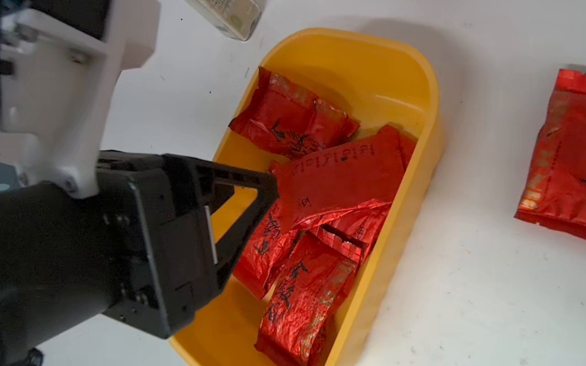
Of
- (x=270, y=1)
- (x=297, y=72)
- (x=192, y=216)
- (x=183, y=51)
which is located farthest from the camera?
(x=183, y=51)

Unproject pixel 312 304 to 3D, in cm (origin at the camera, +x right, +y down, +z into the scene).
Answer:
(1.5, 8.0, 26.4)

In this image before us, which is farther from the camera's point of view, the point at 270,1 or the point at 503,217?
the point at 270,1

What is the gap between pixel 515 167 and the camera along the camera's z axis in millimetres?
236

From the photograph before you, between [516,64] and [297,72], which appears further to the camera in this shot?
[297,72]

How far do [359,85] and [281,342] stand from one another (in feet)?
0.653

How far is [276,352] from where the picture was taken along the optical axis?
27.7cm

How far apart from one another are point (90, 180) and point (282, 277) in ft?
0.532

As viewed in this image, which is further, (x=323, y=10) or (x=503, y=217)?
(x=323, y=10)

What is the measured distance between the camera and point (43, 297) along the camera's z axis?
0.136 meters

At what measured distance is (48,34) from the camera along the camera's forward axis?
152mm

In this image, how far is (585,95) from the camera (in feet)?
0.684

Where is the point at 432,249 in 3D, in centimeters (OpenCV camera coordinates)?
(10.2, 4.5, 25.4)

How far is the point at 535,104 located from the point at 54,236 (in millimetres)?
279

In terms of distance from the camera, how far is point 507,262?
0.731 feet

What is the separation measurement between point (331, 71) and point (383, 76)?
47 millimetres

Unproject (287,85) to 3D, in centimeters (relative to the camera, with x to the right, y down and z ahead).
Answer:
(-0.2, -7.2, 30.1)

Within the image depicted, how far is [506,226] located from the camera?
22.9cm

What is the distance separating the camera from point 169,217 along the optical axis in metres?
0.155

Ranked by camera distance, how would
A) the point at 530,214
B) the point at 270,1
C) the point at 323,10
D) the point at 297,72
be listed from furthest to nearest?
the point at 270,1, the point at 323,10, the point at 297,72, the point at 530,214

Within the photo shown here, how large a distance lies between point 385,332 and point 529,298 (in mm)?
101

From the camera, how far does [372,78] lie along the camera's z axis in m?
0.296
